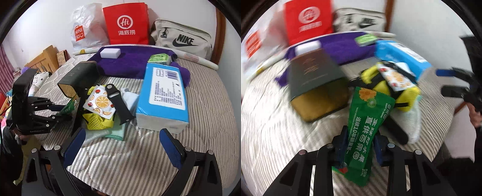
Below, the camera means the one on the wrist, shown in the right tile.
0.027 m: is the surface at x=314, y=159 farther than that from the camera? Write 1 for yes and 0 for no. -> 1
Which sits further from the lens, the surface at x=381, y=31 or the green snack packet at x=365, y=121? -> The farther one is the surface at x=381, y=31.
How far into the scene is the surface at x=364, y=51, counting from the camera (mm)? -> It's 224 mm away.
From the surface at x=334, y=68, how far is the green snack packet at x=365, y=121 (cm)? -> That's roughly 7.8 cm.
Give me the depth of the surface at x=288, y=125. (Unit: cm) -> Somewhere near 12.1 cm.
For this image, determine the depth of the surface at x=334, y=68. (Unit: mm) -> It's roughly 111 mm from the lens.
